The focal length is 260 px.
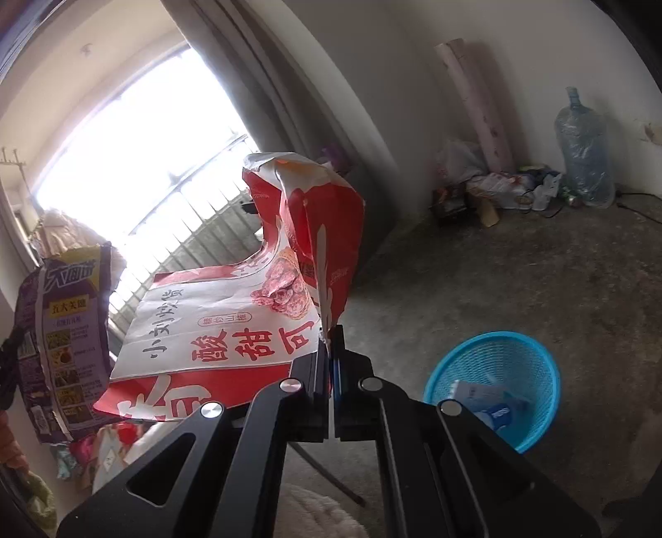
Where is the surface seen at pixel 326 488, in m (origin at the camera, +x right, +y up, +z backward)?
(-0.005, -0.589, -0.517)

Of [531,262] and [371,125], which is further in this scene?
[371,125]

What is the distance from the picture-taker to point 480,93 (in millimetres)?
809

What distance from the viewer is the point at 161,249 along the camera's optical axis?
6.746 feet

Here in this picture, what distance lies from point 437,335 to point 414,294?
0.221m

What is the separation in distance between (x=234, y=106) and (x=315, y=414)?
146.9cm

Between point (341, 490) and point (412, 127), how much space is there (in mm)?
1496

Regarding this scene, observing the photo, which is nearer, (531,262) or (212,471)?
(212,471)

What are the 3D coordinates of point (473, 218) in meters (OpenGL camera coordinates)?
(0.675, 0.259, -1.027)

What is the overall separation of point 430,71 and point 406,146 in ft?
1.903

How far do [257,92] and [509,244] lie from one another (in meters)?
1.437

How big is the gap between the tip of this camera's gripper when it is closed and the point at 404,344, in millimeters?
720

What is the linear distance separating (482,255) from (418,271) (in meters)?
0.275

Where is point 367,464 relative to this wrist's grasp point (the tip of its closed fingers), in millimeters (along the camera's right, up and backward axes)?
(102, -464, -397)

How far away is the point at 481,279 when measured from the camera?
30.33 inches

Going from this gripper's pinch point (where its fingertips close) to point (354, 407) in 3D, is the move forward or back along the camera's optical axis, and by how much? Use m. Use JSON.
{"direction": "back", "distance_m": 0.056}

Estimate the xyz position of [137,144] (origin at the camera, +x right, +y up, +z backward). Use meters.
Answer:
(-1.822, 1.236, -1.682)

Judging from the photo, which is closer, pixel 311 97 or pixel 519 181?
pixel 519 181

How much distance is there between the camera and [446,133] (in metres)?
1.169

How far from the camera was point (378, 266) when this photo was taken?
46.52 inches

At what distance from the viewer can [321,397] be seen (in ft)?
0.255

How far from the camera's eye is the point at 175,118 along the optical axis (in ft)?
5.788

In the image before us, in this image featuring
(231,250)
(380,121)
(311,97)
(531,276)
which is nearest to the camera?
(531,276)

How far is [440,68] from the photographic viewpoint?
979 millimetres

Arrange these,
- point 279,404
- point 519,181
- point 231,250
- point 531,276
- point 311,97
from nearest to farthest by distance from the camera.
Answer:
point 279,404, point 531,276, point 519,181, point 311,97, point 231,250

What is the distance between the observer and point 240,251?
7.848 ft

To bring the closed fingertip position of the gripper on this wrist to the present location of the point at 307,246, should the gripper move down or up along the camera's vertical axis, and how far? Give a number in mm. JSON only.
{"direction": "up", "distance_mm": 47}
